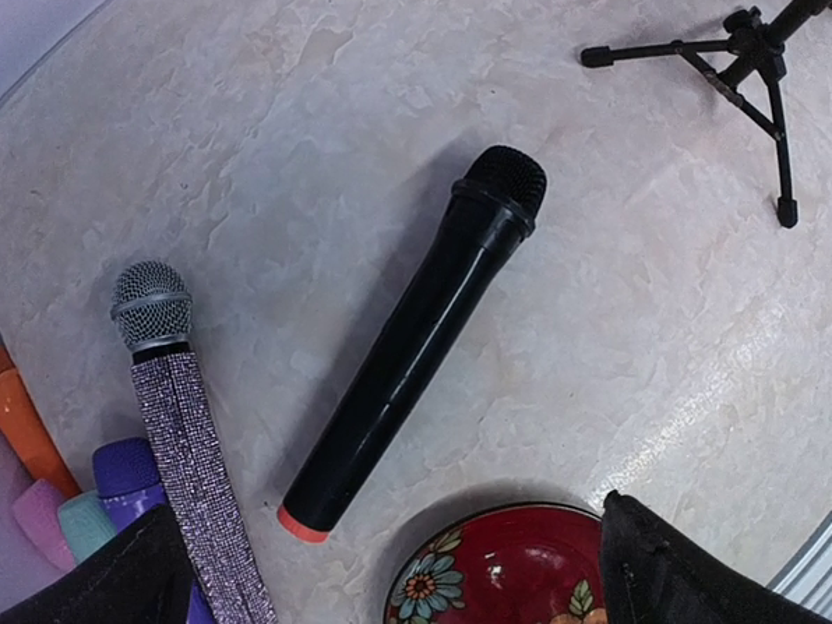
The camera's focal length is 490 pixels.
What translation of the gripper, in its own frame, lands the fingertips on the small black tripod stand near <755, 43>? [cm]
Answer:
right: 22.5 cm, up: 12.7 cm, forward: 19.6 cm
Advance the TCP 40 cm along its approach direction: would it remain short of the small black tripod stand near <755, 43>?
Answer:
no
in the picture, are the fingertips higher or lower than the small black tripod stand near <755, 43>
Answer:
lower
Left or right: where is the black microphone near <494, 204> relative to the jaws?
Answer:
right
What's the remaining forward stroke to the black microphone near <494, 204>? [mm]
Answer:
172 mm
